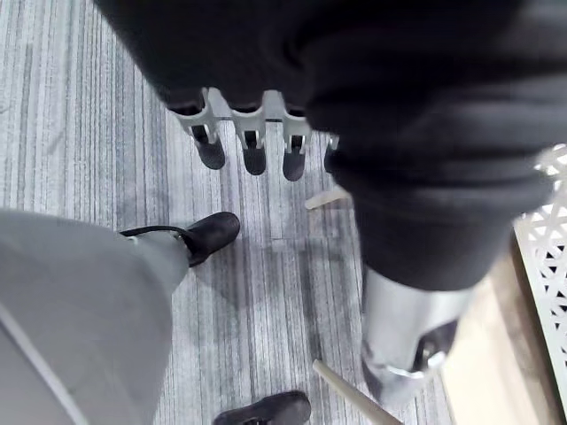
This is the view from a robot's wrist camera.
Is the spot at pixel (112,277) in excess of 6 cm from the lens? Return a boolean.
true
Let me know the depth of the spot at pixel (15,111).
49.6 cm
Please tell me the depth of the spot at pixel (275,330) as seen from the camera.
56.6 cm
